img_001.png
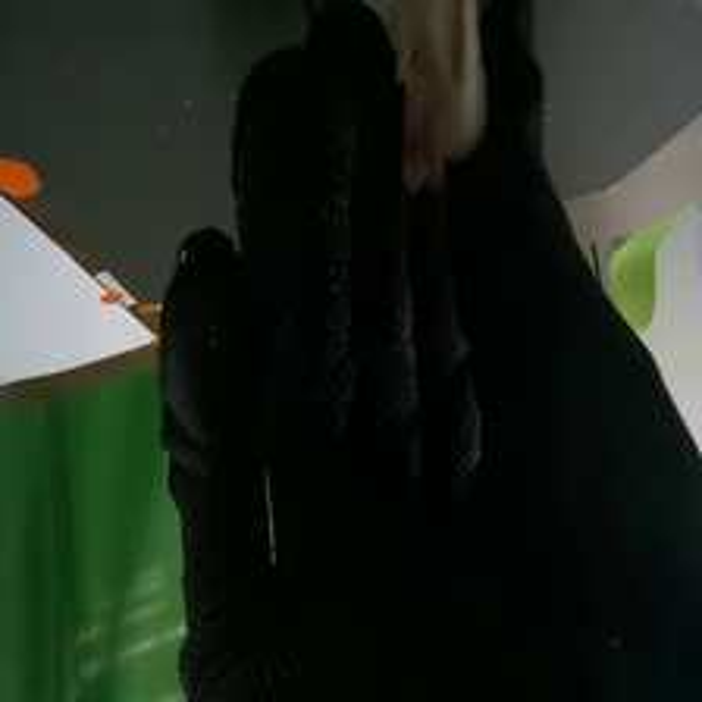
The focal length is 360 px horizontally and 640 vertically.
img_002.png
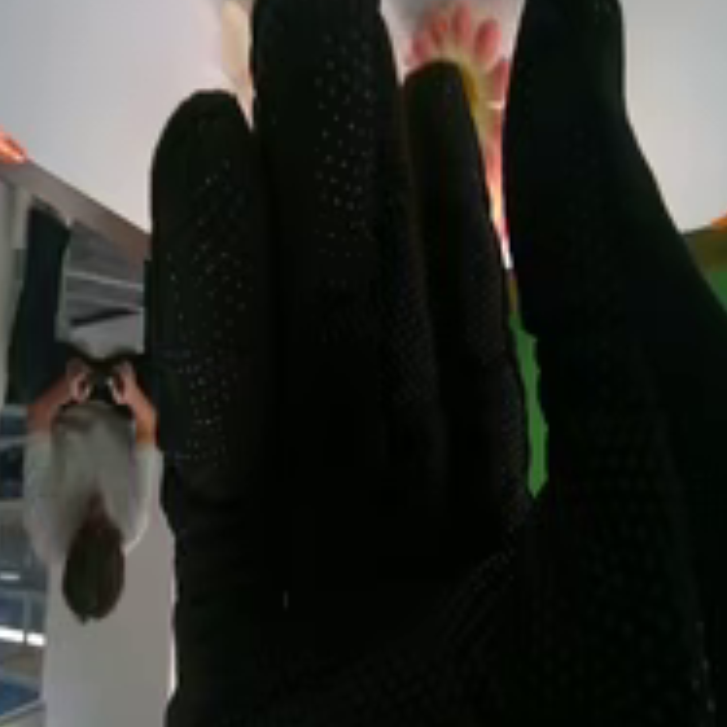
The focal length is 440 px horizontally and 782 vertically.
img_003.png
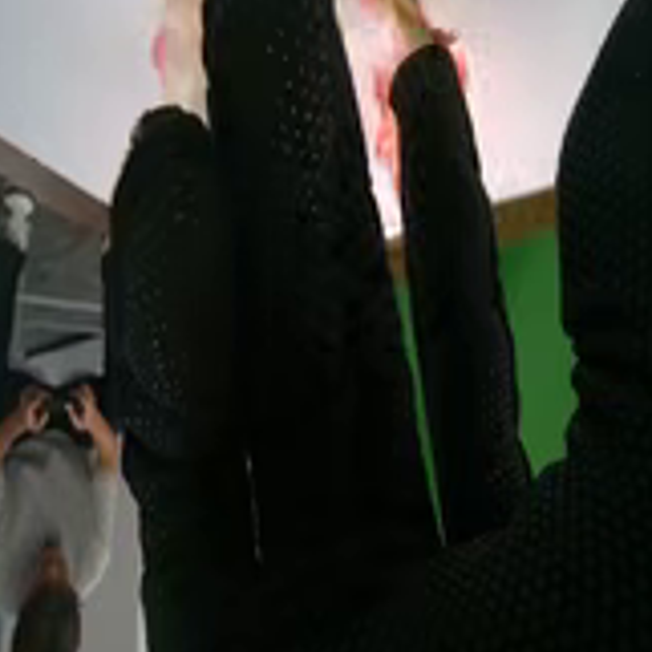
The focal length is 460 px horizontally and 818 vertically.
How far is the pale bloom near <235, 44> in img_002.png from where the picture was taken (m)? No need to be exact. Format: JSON {"result_m": 0.14}
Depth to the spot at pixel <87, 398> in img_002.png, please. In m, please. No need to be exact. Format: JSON {"result_m": 1.84}
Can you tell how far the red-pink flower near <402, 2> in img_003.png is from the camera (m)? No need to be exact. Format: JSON {"result_m": 0.16}
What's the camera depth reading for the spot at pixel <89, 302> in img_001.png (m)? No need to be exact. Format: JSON {"result_m": 0.23}
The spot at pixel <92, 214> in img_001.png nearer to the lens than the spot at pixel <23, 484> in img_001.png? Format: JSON {"result": true}
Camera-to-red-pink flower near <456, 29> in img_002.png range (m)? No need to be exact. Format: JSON {"result_m": 0.13}
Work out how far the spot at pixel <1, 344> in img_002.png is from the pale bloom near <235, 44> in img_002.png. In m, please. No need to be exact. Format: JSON {"result_m": 2.07}
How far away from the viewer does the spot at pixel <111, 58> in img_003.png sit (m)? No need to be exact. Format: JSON {"result_m": 0.18}
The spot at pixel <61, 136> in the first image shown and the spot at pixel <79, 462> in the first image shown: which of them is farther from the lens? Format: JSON {"result": "spot at pixel <79, 462> in the first image shown"}
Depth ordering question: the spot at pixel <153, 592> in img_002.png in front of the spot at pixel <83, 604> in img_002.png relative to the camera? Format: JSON {"result": false}
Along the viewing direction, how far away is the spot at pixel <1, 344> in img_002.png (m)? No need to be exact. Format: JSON {"result_m": 1.72}
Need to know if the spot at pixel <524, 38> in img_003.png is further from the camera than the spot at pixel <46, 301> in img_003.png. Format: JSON {"result": false}
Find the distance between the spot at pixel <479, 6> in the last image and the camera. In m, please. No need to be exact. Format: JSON {"result_m": 0.17}
